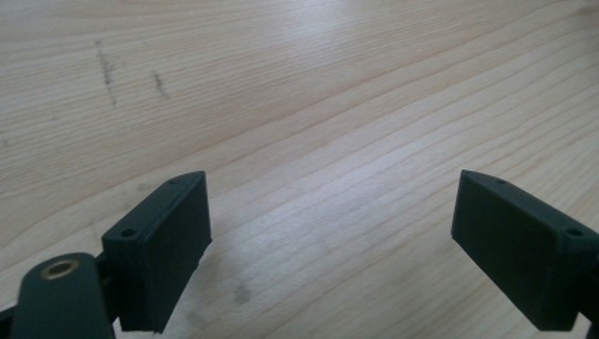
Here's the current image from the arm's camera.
Query: How far is the surface at x=565, y=137 from me, looking through this camera?
(A) 0.25 m
(B) 0.15 m
Result: (B) 0.15 m
Query: At what distance from the camera does the surface at x=184, y=204 appear?
(A) 0.32 m
(B) 0.08 m
(C) 0.16 m
(D) 0.66 m
Result: (B) 0.08 m
Query: Please tell me whether the surface at x=564, y=240 or the surface at x=273, y=133 is farther from the camera.
(A) the surface at x=564, y=240
(B) the surface at x=273, y=133
Result: (B) the surface at x=273, y=133
Query: Which is closer: the surface at x=230, y=274, the surface at x=300, y=24?
(A) the surface at x=230, y=274
(B) the surface at x=300, y=24
Result: (A) the surface at x=230, y=274
Query: How far does the surface at x=232, y=153 lie from the point of view of this shot?
(A) 0.13 m
(B) 0.69 m
(C) 0.23 m
(D) 0.40 m
Result: (A) 0.13 m
